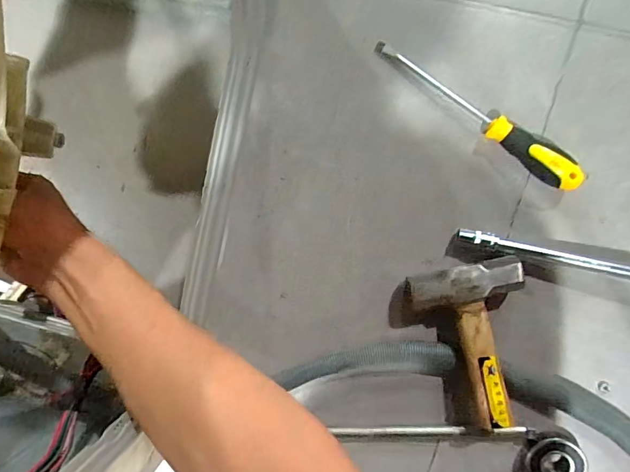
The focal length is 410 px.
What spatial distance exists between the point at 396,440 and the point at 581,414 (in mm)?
193

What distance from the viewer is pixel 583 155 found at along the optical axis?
44.7 cm

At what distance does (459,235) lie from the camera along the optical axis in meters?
0.455

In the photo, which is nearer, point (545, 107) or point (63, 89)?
point (545, 107)

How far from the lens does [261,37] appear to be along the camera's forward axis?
0.473 meters

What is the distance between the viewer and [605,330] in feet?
1.520

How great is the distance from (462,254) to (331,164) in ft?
0.566

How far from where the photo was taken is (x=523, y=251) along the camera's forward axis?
1.464 ft

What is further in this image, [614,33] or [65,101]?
[65,101]

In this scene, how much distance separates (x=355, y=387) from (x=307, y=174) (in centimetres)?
25.1

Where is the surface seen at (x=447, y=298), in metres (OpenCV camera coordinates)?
(0.140, 0.066, 0.447)

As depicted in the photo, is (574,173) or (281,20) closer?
(574,173)

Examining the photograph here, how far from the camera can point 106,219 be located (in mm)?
499

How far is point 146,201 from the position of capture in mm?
495

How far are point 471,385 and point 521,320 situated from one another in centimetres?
8.6

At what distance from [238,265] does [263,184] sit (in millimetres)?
100

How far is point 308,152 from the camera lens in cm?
47.7

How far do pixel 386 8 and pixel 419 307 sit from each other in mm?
325

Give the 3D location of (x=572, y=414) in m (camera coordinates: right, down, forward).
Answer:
(0.268, 0.187, 0.448)

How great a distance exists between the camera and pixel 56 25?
49.2 cm

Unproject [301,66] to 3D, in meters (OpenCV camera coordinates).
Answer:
(-0.016, -0.192, 0.472)
